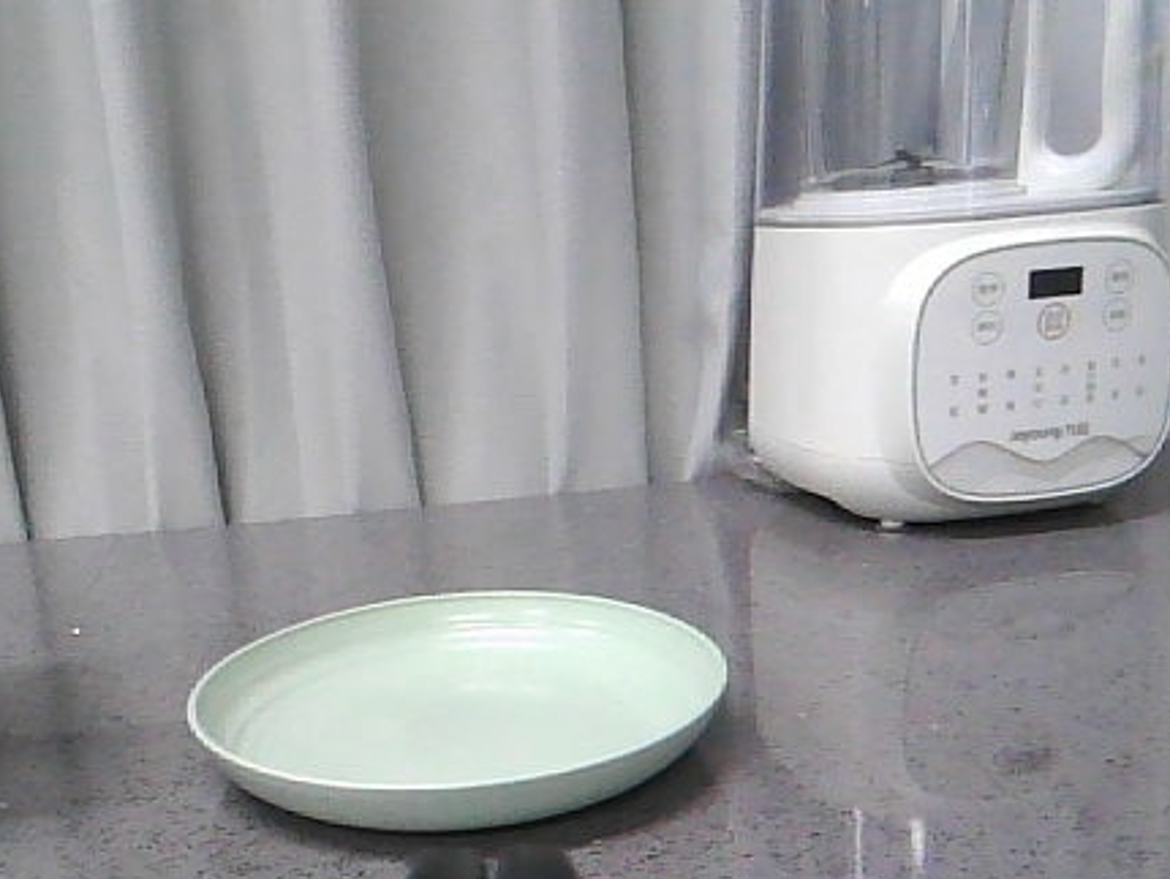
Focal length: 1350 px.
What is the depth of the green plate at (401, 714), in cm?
48.3
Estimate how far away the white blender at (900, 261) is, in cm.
72.4
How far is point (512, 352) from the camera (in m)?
0.89
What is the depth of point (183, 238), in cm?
83.8
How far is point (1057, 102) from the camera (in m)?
0.73
